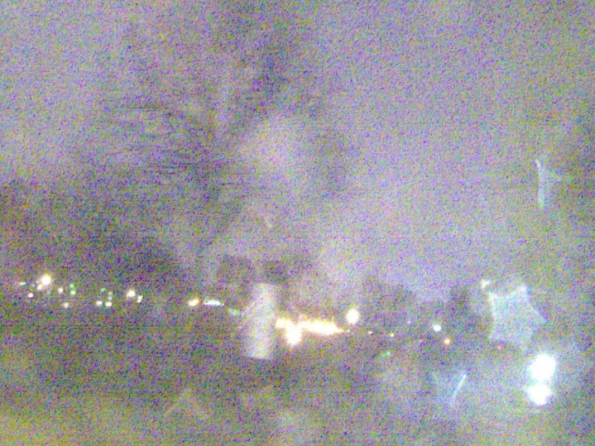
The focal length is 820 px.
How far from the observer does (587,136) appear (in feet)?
12.9

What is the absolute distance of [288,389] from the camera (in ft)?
55.1

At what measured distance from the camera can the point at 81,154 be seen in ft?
50.8

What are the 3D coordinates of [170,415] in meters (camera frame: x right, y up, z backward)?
(-1.73, -2.52, -10.89)

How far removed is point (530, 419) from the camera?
3.77 meters

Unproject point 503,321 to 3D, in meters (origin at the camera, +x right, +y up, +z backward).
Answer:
(0.99, -0.45, -3.88)

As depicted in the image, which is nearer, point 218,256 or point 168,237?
point 168,237

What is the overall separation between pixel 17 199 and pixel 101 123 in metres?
40.9

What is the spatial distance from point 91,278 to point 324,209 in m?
34.4

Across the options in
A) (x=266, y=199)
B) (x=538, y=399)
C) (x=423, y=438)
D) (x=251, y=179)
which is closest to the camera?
(x=538, y=399)

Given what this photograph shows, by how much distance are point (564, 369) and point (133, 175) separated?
13980 millimetres

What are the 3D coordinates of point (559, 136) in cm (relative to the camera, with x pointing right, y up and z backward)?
(126, 40, -401)

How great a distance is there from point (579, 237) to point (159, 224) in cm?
1223

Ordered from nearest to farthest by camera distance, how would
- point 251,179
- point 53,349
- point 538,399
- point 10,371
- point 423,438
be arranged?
point 538,399 → point 423,438 → point 10,371 → point 251,179 → point 53,349

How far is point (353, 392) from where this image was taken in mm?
17562

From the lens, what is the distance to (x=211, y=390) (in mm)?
14588

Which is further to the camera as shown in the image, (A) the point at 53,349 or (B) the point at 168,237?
(A) the point at 53,349

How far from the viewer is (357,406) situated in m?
14.3

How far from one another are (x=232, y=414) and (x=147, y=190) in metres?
5.78

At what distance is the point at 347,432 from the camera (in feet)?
35.2

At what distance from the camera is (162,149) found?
15593mm

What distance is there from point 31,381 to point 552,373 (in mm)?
11213

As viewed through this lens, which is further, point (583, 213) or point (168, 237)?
point (168, 237)
